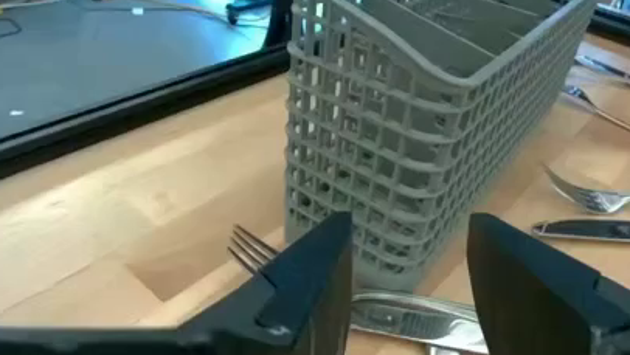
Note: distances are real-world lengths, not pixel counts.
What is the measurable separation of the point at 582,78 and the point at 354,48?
389 millimetres

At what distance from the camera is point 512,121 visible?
0.297m

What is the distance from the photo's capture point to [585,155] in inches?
14.99

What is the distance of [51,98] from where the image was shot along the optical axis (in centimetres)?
195.9

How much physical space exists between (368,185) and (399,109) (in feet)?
0.162

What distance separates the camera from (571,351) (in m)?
0.061

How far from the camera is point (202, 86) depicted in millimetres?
425

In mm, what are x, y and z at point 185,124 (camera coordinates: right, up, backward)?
(-98, 41, -393)

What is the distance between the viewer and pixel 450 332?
9.64 inches

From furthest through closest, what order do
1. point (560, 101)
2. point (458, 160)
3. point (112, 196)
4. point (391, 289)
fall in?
point (560, 101)
point (112, 196)
point (391, 289)
point (458, 160)

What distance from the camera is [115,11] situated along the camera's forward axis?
8.770ft

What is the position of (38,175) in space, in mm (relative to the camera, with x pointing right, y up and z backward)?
(-176, 1, -334)

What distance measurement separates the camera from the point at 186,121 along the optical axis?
0.397m

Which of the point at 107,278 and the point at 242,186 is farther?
the point at 242,186

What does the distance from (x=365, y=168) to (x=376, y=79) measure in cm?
4.7

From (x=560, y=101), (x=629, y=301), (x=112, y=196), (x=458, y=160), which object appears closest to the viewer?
(x=629, y=301)

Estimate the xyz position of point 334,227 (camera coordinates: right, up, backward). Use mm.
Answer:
(4, -9, -97)

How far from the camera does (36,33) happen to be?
2391 mm

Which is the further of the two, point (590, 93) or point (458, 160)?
point (590, 93)

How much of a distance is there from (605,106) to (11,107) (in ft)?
6.553

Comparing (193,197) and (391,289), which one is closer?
(391,289)

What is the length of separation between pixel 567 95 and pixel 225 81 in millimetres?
319

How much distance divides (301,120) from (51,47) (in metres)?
2.408
